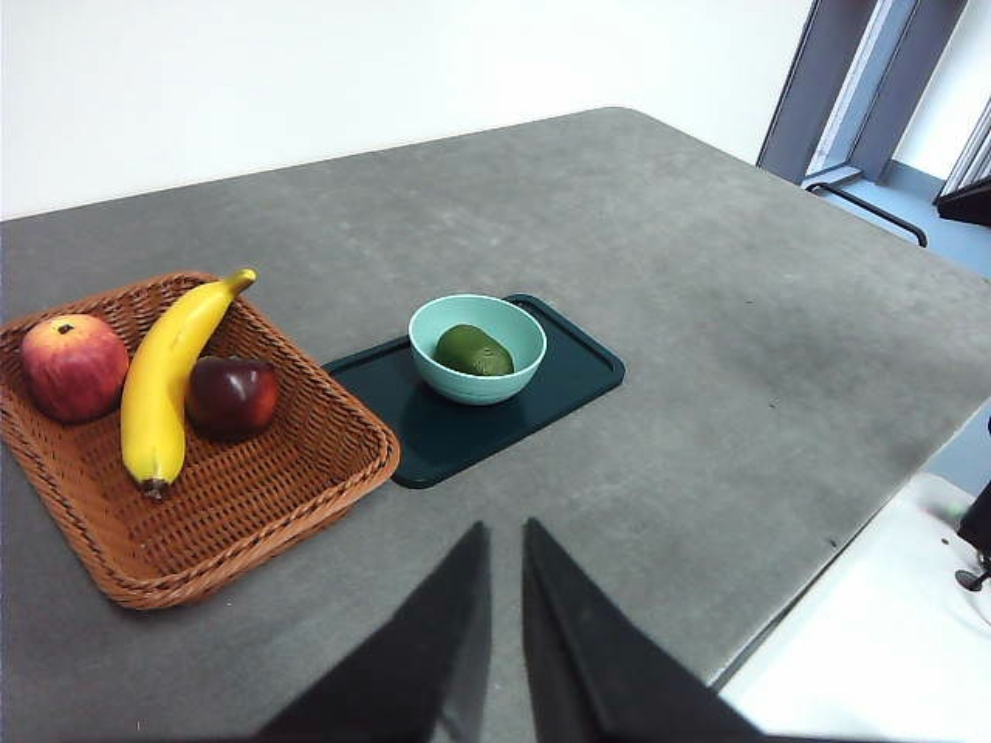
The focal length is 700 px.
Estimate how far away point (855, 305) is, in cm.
86.6
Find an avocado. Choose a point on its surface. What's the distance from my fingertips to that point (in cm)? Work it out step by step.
Where the fingertips would meet: at (512, 540), depth ≈ 12.3 cm
Avocado: at (473, 352), depth ≈ 62.1 cm
Ahead = object depth − fingertip depth = 62.1 − 12.3 = 49.8 cm
Right of the fingertips ≈ -3.1 cm
Down from the fingertips ≈ -4.7 cm
Distance = √(ahead² + right² + down²) = √(49.8² + (-3.1)² + (-4.7)²) = 50.1 cm
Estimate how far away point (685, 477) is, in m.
0.598
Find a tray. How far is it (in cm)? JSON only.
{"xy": [558, 378], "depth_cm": 67.4}
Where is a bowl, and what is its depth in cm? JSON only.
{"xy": [440, 319], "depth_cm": 64.8}
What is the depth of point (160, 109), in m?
0.782
